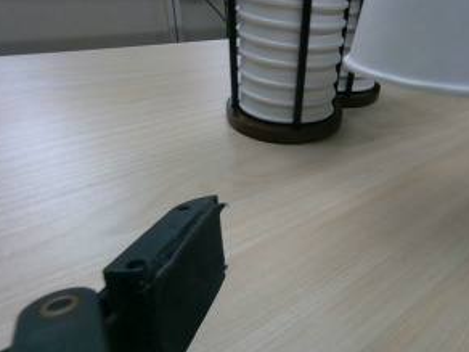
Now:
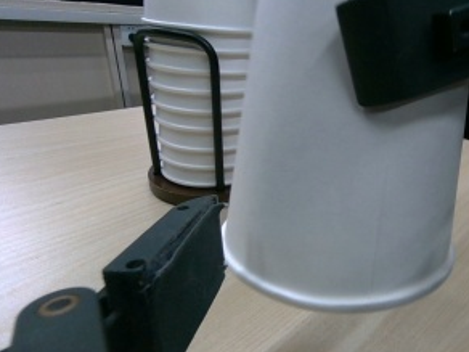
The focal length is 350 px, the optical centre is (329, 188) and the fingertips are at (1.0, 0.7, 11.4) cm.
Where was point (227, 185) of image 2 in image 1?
[303, 123]
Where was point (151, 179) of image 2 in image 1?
[229, 110]
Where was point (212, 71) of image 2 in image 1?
[305, 3]
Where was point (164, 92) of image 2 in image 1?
[251, 22]
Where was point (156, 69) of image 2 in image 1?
out of view
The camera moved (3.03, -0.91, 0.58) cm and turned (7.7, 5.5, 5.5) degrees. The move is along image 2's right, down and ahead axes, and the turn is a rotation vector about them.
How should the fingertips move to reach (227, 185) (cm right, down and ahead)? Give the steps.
Same point in image 1: (303, 123)
Lens distortion: small
Corrected for the turn = (303, 123) rotated by (-7.7, -5.5, -5.5) degrees = (266, 175)
Disparity in x = 266 - 227 = 39 px
Pixels from centre = 266 - 329 = -63 px
Depth = (focal length * move right - pixels from centre * move ahead) / disparity = (350 * 3.03 - (-63) * 0.58) / 39 = (1060.5 - (-36.54)) / 39 = 1097.04 / 39 = 28.1 cm
Right of the camera = (x - centre x) * depth / focal length = (227 - 329) * 28.1 / 350 = -8.2 cm
Down from the camera = (y - centre y) * depth / focal length = (185 - 188) * 28.1 / 350 = -0.2 cm
Offset = (right, down, depth) - fingertips = (-8.2, -0.2, 28.1) - (1.0, 0.7, 11.4) = (-9.2, -0.9, 16.7) cm
Would the fingertips close on that exact spot? no
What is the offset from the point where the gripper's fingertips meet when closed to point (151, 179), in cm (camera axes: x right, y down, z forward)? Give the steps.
Same point in image 1: (229, 110)
Lens distortion: small
Corrected for the turn = (229, 110) rotated by (-7.7, -5.5, -5.5) degrees = (189, 168)
Disparity in x = 189 - 151 = 38 px
Pixels from centre = 189 - 329 = -140 px
Depth = (focal length * move right - pixels from centre * move ahead) / disparity = (350 * 3.03 - (-140) * 0.58) / 38 = (1060.5 - (-81.2)) / 38 = 1141.7 / 38 = 30.0 cm
Right of the camera = (x - centre x) * depth / focal length = (151 - 329) * 30.0 / 350 = -15.3 cm
Down from the camera = (y - centre y) * depth / focal length = (179 - 188) * 30.0 / 350 = -0.8 cm
Offset = (right, down, depth) - fingertips = (-15.3, -0.8, 30.0) - (1.0, 0.7, 11.4) = (-16.3, -1.5, 18.6) cm
Would the fingertips close on that exact spot? no
